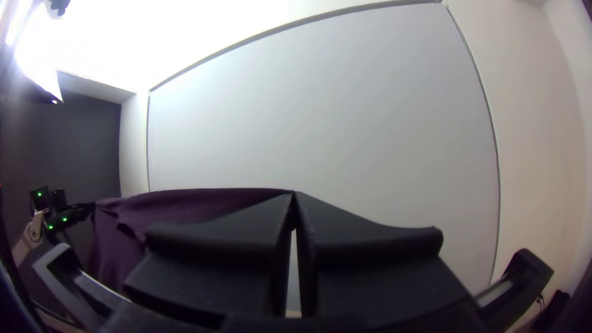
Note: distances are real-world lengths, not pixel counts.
Next, the distance between the point at 457,23 and the point at 445,24. Tell me briefly.
It's about 65mm.
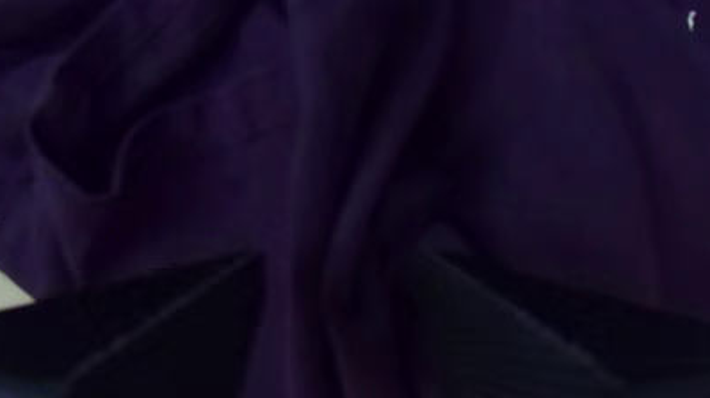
Next, the distance between the point at 440,201 and the point at 15,116. Tell me briefly.
It's about 132mm.
